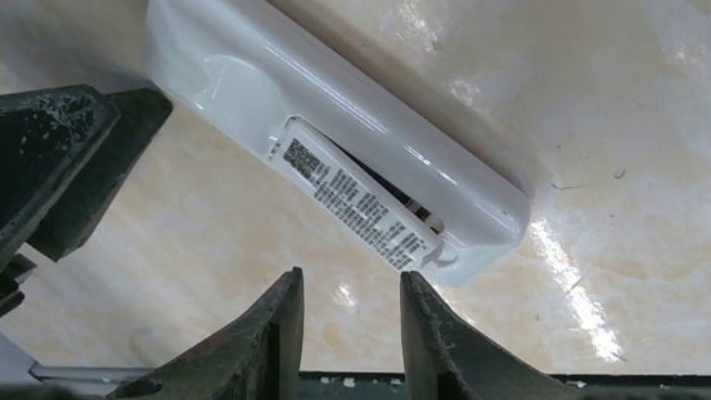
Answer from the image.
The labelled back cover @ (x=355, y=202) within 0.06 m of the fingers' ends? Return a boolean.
True
